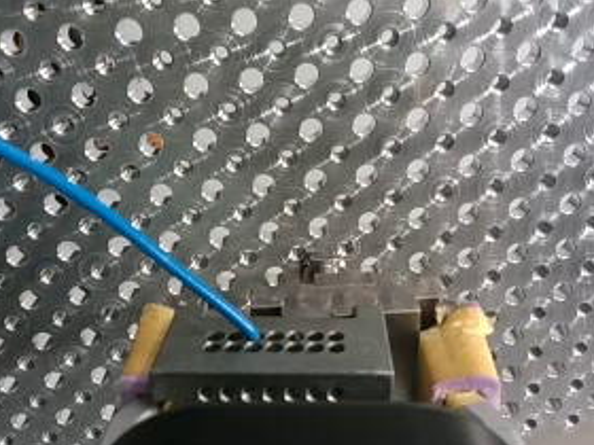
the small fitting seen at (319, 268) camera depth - 0.263 m
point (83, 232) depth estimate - 0.253 m
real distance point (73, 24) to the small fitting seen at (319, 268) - 0.129 m
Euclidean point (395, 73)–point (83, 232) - 0.135 m
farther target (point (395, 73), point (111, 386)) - point (111, 386)
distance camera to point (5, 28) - 0.224 m
